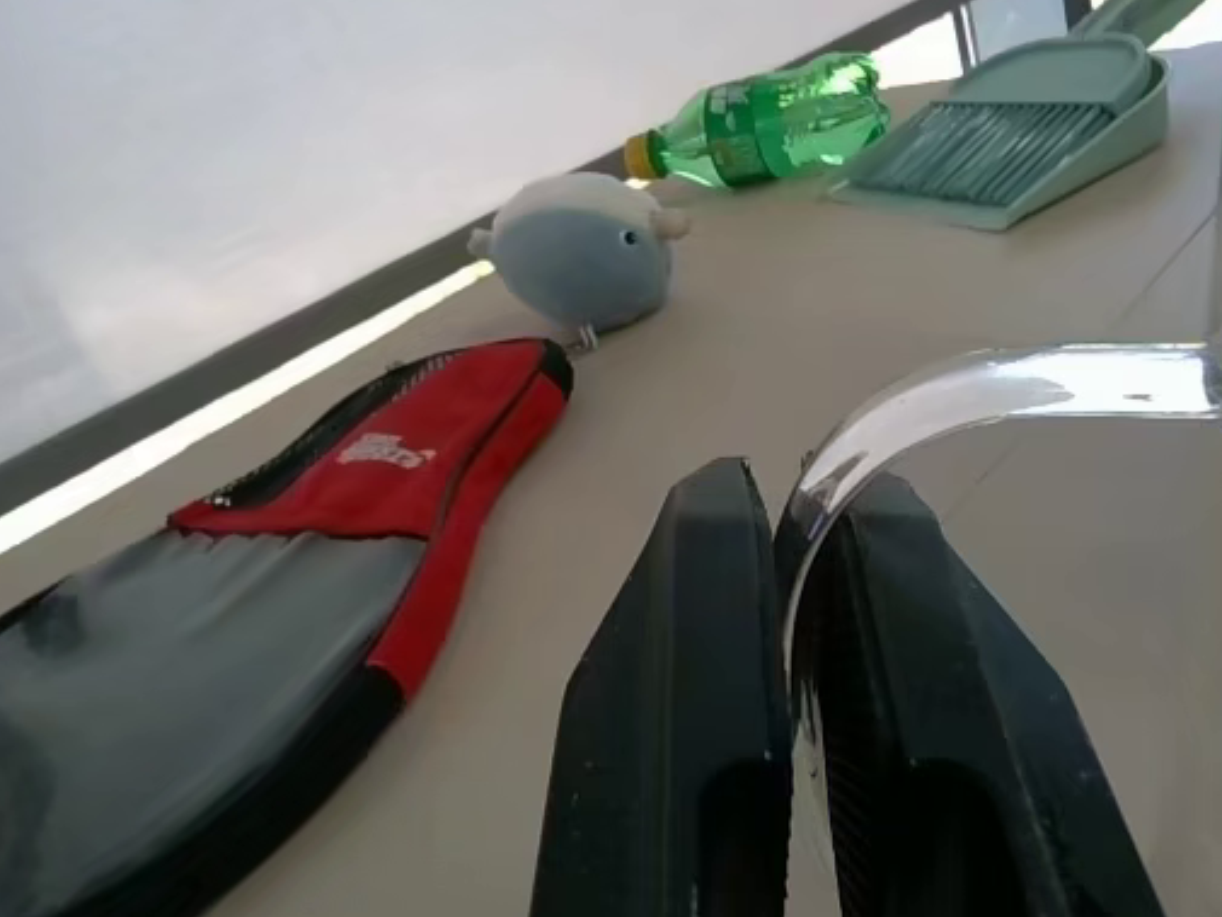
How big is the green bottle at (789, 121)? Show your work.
Real size ≈ 16.0 cm
Opposite edges: (628, 167), (877, 96)
Apparent size = sqrt((877 - 628)^2 + (167 - 96)^2) = 259 px
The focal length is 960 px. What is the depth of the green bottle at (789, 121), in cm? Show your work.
Depth = focal length * real size / apparent size = 960 * 16.0 / 259 = 59.3 cm
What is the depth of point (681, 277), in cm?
48.5
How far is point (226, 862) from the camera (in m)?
0.21
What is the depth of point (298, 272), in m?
0.67
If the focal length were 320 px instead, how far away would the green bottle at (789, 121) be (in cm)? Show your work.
Depth = focal length * real size / apparent size = 320 * 16.0 / 259 = 19.8 cm
